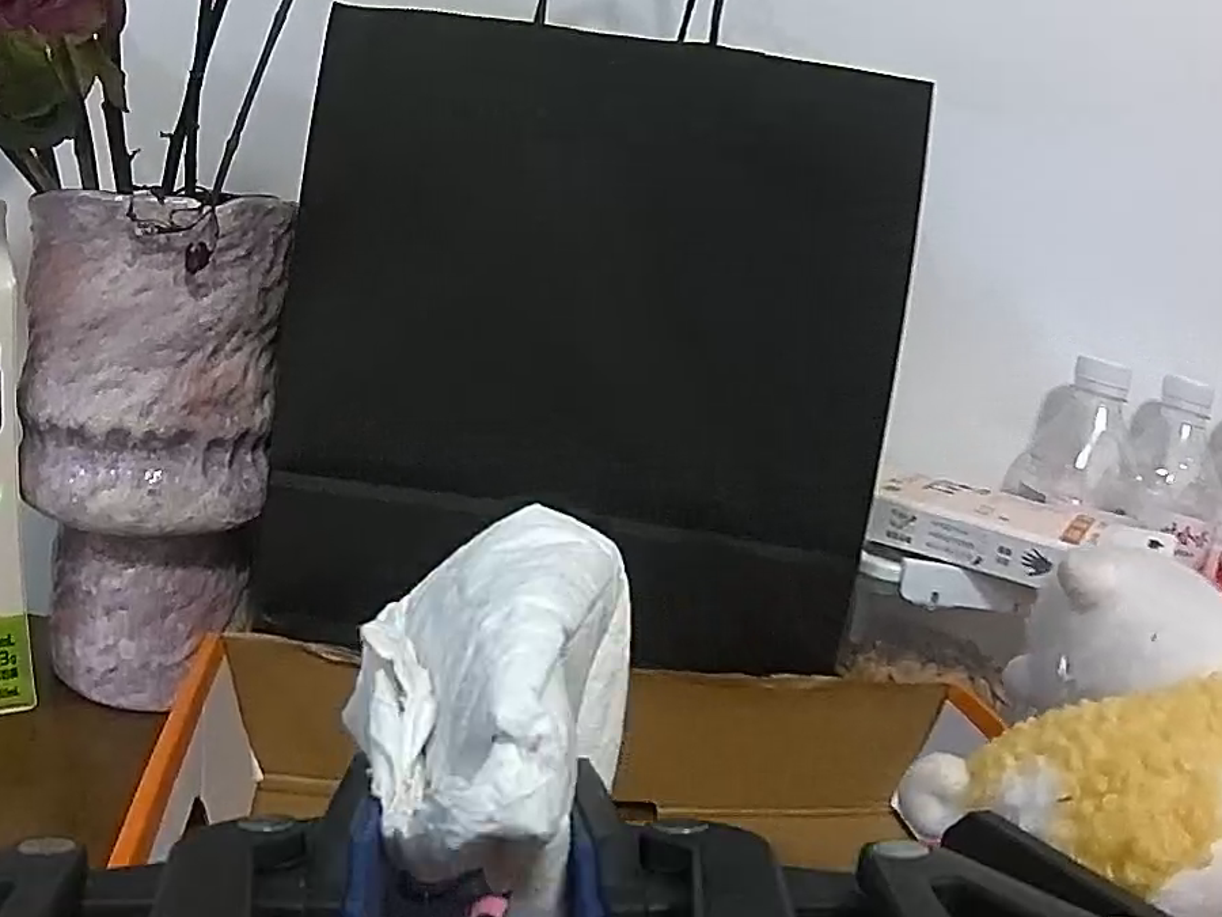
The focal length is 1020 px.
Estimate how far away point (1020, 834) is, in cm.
13.2
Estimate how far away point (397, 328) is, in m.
0.405
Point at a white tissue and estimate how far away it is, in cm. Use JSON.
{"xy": [498, 670], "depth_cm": 12.3}
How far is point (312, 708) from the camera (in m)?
0.403
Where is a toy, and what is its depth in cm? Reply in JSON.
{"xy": [1186, 768], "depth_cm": 12.8}
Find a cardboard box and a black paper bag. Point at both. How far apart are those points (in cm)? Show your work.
Cardboard box: pixel (801, 762), depth ≈ 42.4 cm
Black paper bag: pixel (598, 277), depth ≈ 39.3 cm
Gap across the image ≈ 22.4 cm
Depth gap = 42.4 - 39.3 = 3.1 cm
Straight-line distance = √(gap across the image² + depth gap²) = √(22.4² + 3.1²) = 22.6 cm
